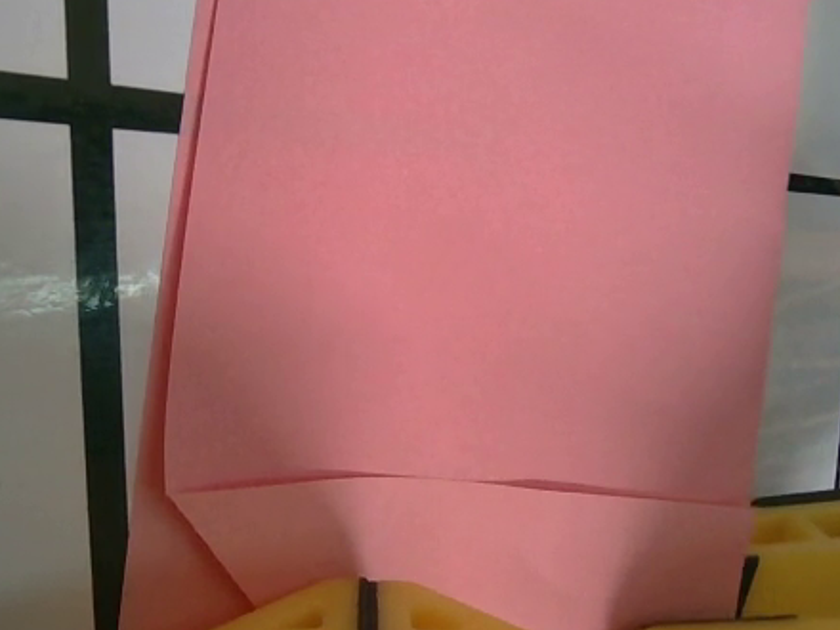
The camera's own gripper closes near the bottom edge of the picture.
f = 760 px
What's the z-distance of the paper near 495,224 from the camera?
10.4 centimetres.
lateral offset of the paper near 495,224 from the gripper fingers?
Right 1.7 centimetres.
